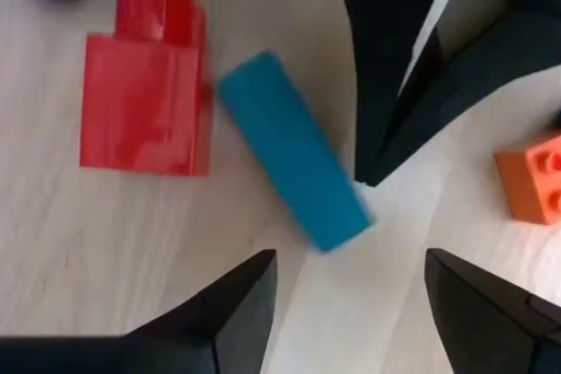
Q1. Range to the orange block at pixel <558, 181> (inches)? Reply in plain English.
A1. Depth: 5 in.

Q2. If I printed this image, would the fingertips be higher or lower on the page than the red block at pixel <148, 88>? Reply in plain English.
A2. The fingertips are lower in the image.

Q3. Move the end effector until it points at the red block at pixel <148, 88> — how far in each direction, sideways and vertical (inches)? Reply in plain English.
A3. Shift it 2 in to the left and 2 in up.

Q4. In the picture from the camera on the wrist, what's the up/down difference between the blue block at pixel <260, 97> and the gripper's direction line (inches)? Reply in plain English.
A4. 2 in up in the wrist view.

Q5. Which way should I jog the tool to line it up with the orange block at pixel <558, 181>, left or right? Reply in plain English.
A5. From what I can see, right.

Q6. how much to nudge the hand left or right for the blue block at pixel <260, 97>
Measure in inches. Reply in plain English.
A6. 1 in to the left, more or less.

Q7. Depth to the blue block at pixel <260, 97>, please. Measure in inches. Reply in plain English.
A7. It's roughly 5 in from the lens.

